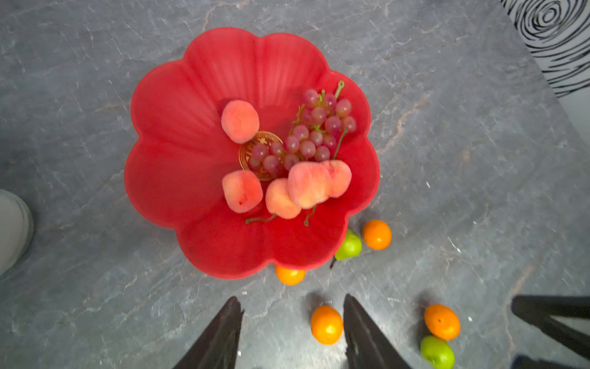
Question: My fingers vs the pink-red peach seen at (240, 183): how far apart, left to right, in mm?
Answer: left by 51

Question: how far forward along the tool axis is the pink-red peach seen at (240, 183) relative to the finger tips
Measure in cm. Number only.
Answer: 12.7

